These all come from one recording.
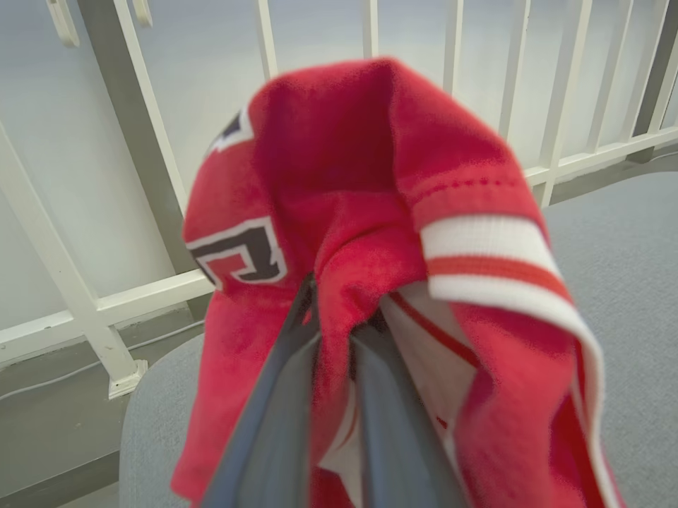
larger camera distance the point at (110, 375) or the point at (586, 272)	The point at (110, 375)
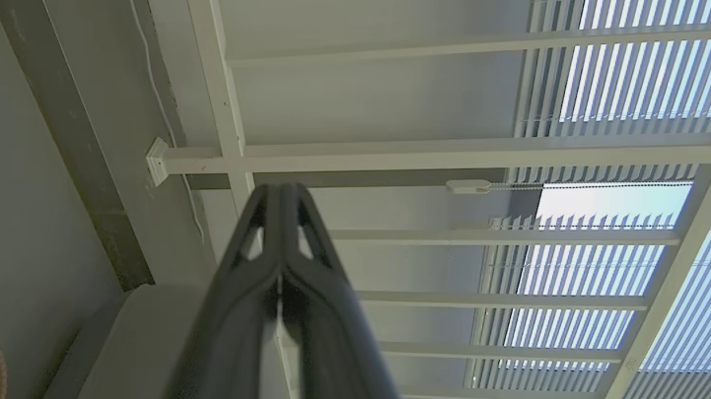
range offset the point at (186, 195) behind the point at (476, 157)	176 mm
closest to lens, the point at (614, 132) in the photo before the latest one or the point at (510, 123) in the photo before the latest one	The point at (510, 123) in the photo before the latest one
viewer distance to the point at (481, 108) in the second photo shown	1075 mm
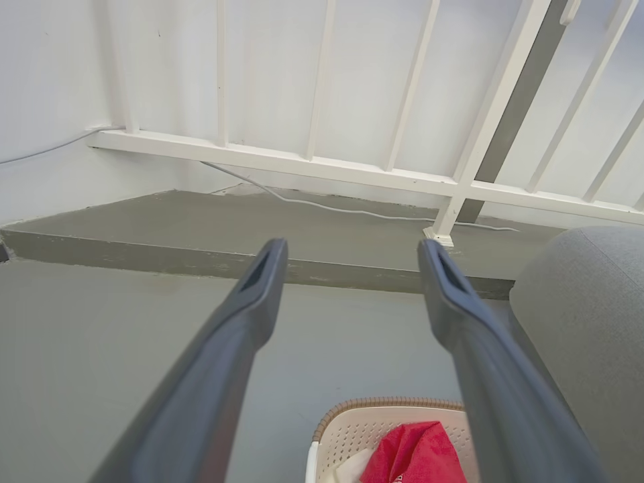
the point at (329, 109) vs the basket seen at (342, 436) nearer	The basket seen at (342, 436)
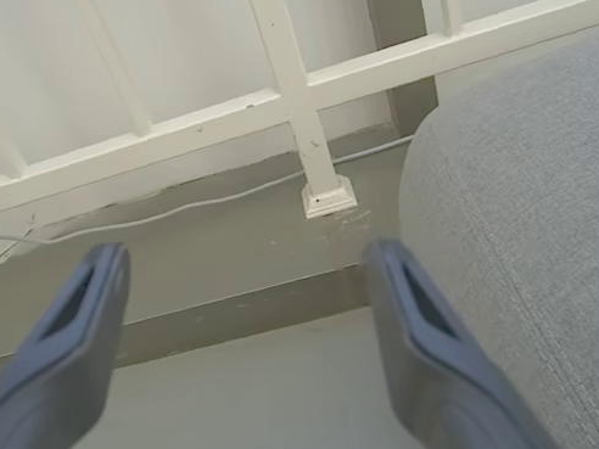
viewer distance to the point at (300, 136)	770 mm
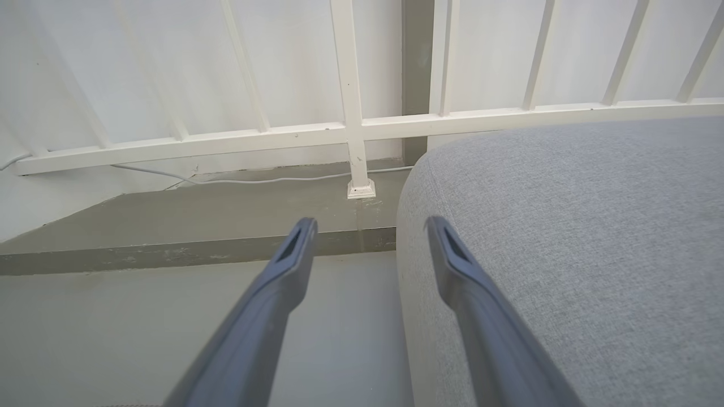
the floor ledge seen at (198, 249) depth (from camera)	621 mm
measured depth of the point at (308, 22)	691 mm
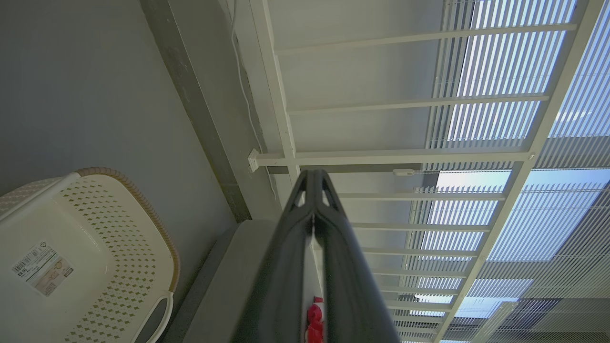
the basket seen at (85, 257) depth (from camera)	402 mm
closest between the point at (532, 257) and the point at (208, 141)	The point at (208, 141)
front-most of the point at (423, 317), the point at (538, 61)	The point at (538, 61)
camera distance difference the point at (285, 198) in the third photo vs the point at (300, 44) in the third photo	149 mm
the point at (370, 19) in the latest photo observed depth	784 mm
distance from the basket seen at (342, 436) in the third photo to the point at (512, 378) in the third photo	466 mm
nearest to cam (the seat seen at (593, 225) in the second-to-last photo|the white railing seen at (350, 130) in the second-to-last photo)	The seat
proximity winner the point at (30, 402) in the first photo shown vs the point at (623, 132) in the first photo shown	The point at (30, 402) in the first photo shown
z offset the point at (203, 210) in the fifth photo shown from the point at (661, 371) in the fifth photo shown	593 mm
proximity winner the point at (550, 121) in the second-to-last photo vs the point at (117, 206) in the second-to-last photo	The point at (550, 121) in the second-to-last photo
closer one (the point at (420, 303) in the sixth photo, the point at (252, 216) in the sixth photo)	The point at (252, 216) in the sixth photo
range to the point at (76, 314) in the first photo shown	548 mm
